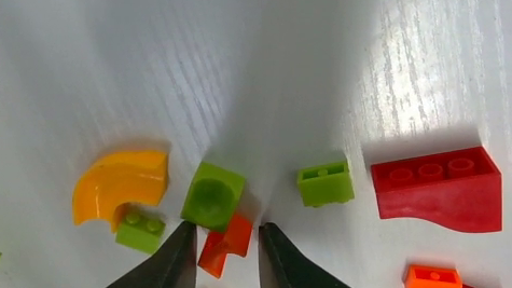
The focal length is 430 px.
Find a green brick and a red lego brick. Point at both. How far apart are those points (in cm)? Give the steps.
Green brick: at (327, 183), depth: about 12.9 cm
Red lego brick: at (451, 190), depth: about 11.4 cm
Gap in the image plane: about 3.0 cm
Depth gap = 12.9 - 11.4 = 1.5 cm
Distance = sqrt(gap in the image plane^2 + depth gap^2) = sqrt(3.0^2 + 1.5^2) = 3.4 cm
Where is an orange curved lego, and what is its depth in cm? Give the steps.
Position in the image: (127, 176)
Edges: (74, 190), (164, 190)
Size in the image = 164 - 74 = 90 px
Actual size: about 3.2 cm
Depth = focal length * actual size / size in the image = 430 * 3.2 / 90 = 15.3 cm
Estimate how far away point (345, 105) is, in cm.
12.2
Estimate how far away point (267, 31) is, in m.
0.115
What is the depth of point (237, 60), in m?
0.121
